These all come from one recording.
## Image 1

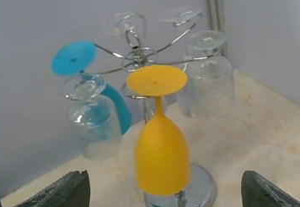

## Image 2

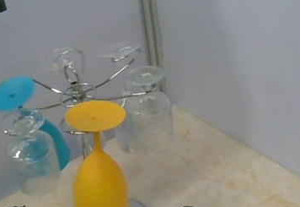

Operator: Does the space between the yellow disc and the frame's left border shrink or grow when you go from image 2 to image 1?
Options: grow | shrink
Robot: grow
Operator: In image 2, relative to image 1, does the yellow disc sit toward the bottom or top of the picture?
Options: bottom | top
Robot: bottom
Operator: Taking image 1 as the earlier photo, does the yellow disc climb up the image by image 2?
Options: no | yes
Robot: no
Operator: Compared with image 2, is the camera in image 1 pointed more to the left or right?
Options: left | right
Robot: left
